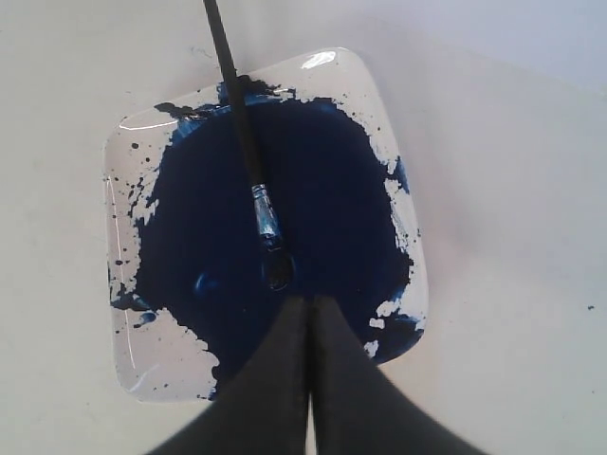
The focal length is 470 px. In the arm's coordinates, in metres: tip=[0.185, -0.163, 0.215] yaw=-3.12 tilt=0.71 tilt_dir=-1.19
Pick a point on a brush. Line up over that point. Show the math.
Brush: pixel (277, 263)
Going straight down, the gripper lands at: (392, 343)
Offset right in the image: about -0.079 m
Offset up in the image: about 0.055 m
Image right, in the arm's axes = (cos(yaw), sin(yaw)) = (cos(-3.12), sin(-3.12)) = (-1.000, -0.022)
Image up, in the arm's axes = (-sin(yaw), cos(yaw)) = (0.022, -1.000)
Move = offset right * image right + offset up * image up = -0.079 * (-1.000, -0.022) + 0.055 * (0.022, -1.000) = (0.080, -0.053) m
Target = tip + move = (0.185, -0.163) + (0.080, -0.053) = (0.265, -0.216) m
Distance to move = sqrt(0.080^2 + (-0.053)^2) = 0.096 m
Lined up already (within 0.02 m)? 0.096 >= 0.02, so no
